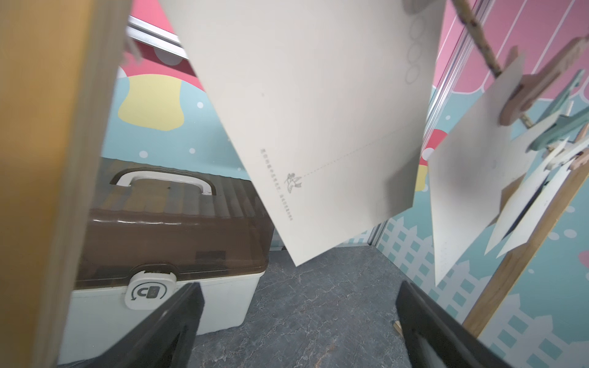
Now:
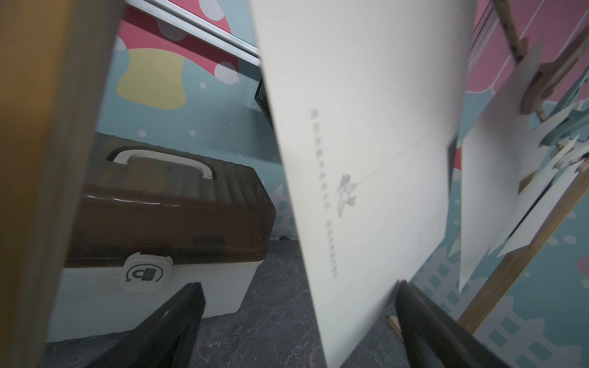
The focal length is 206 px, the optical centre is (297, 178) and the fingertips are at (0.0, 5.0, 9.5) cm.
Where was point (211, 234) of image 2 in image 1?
[212, 249]
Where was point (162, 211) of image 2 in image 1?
[164, 230]
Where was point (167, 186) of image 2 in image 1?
[168, 205]
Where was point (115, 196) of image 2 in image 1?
[119, 218]
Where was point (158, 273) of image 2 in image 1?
[162, 290]
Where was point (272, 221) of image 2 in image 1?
[271, 232]
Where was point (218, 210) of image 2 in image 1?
[218, 225]
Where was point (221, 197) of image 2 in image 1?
[220, 212]
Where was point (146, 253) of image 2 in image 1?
[150, 272]
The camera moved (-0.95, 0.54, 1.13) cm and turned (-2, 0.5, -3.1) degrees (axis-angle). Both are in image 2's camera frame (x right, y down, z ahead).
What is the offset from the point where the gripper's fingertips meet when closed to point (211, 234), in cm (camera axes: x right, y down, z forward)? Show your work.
In image 1: (212, 249)
Lens distortion: small
Corrected for the turn = (212, 249) rotated by (2, -0.5, 3.1) degrees = (207, 237)
Disparity in x = 207 - 211 = -4 px, too small to triangulate
Depth by eye ≈ 27.1 cm
Right of the camera ≈ -11.3 cm
Down from the camera ≈ 6.9 cm
Offset = (right, down, depth) - fingertips = (-11.3, 6.9, 27.1) - (0.0, 5.0, 9.5) = (-11.3, 1.9, 17.6) cm
Between the fingers? no
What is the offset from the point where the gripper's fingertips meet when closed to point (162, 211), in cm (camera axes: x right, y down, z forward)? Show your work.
In image 1: (164, 230)
Lens distortion: small
Corrected for the turn = (164, 230) rotated by (2, -0.5, 3.1) degrees = (160, 215)
Disparity in y = 215 - 211 = 4 px, too small to triangulate
Depth by eye ≈ 23.4 cm
Right of the camera ≈ -15.4 cm
Down from the camera ≈ 3.5 cm
Offset = (right, down, depth) - fingertips = (-15.4, 3.5, 23.4) - (0.0, 5.0, 9.5) = (-15.4, -1.5, 13.9) cm
Between the fingers? no
